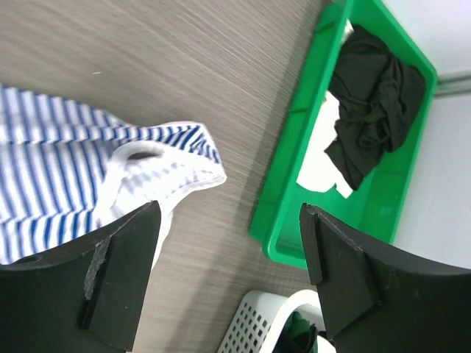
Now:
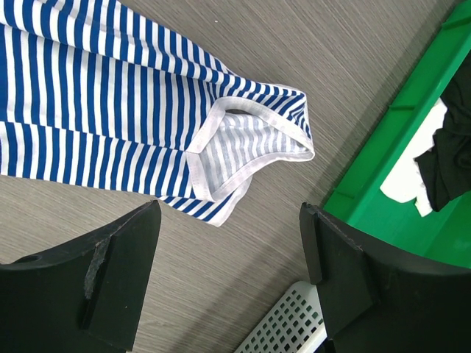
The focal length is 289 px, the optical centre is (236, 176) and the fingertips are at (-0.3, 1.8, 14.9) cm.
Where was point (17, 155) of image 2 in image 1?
out of view
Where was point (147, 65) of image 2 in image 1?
[27, 139]
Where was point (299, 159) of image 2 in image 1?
[213, 184]
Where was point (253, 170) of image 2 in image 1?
[171, 206]
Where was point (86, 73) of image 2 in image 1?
out of view
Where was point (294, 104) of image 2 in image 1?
[193, 136]
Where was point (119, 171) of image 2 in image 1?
[26, 250]
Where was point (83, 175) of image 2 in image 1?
out of view
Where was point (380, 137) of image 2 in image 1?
[286, 140]
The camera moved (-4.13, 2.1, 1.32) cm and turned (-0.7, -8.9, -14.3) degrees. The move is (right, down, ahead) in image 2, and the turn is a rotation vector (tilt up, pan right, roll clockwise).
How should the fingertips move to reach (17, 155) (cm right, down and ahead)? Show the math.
In image 1: out of view, so can't triangulate
Estimated depth ≈ 21.3 cm
Right of the camera ≈ -16.4 cm
Down from the camera ≈ -1.5 cm
From the fingertips = (right, down, depth) - fingertips = (-16.4, -1.5, 21.3) - (-0.3, 1.8, 14.9) = (-16.1, -3.3, 6.4) cm
Between the fingers? no
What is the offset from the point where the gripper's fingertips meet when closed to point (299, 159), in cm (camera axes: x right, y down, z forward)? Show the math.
In image 1: (213, 184)
Lens distortion: small
With the camera's turn undone = (213, 184) rotated by (0.7, 8.9, 14.3) degrees = (257, 180)
Disparity in x = 257 - 299 = -42 px
Pixels from centre = 257 - 236 = 21 px
Depth = (focal length × move right - pixels from centre × move ahead) / disparity = (289 × (-4.13) - 21 × 1.32) / (-42) = (-1193.57 - 27.72) / (-42) = -1221.29 / (-42) = 29.1 cm
Right of the camera = (x - centre x) × depth / focal length = (299 - 236) × 29.1 / 289 = 6.3 cm
Down from the camera = (y - centre y) × depth / focal length = (159 - 176) × 29.1 / 289 = -1.7 cm
From the fingertips = (right, down, depth) - fingertips = (6.3, -1.7, 29.1) - (-0.3, 1.8, 14.9) = (6.6, -3.5, 14.2) cm
Between the fingers? no
